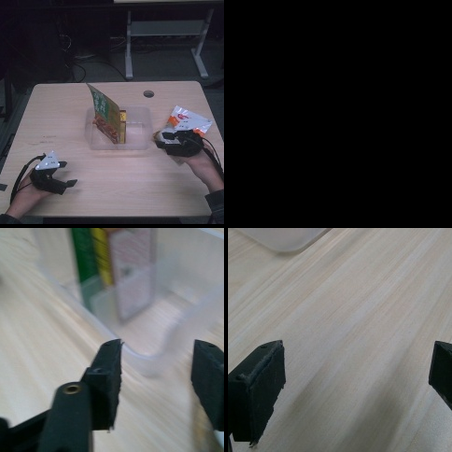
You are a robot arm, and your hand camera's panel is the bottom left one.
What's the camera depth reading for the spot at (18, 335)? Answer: 276 mm.
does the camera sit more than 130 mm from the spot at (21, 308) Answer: Yes.
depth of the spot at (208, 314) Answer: 192 mm.
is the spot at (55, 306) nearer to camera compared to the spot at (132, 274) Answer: No.
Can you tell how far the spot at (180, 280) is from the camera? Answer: 268 mm.
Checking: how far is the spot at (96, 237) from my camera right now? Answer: 183 mm.
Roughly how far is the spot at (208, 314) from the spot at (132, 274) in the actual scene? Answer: 89 mm.
